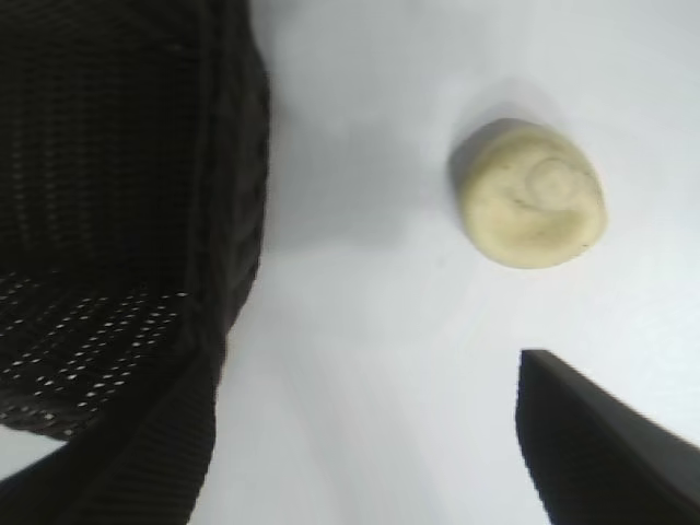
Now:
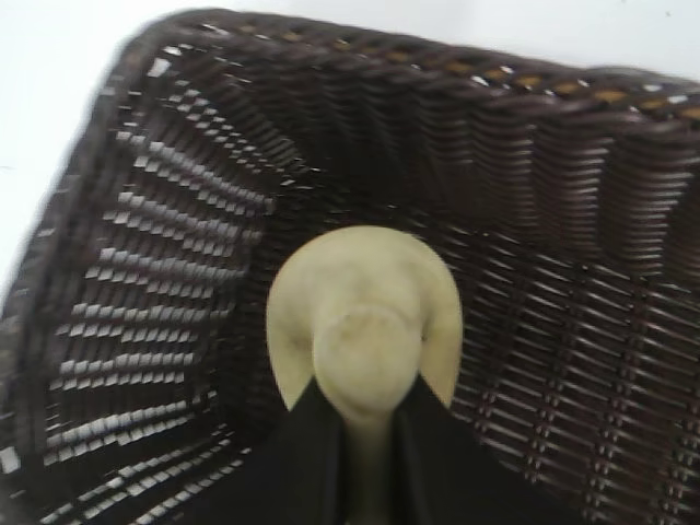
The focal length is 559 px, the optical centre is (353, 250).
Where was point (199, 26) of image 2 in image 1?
out of view
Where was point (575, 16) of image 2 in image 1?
out of view
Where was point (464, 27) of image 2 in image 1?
out of view
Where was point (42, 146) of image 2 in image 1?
out of view
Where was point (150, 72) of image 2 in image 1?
out of view
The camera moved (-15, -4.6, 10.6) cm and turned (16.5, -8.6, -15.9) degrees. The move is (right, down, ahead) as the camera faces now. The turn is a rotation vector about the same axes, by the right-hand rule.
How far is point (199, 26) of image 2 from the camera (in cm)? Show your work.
In image 1: out of view, so can't triangulate
Depth ~ 21.0 cm
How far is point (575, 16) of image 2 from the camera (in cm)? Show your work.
In image 1: out of view, so can't triangulate
Depth ~ 25.9 cm
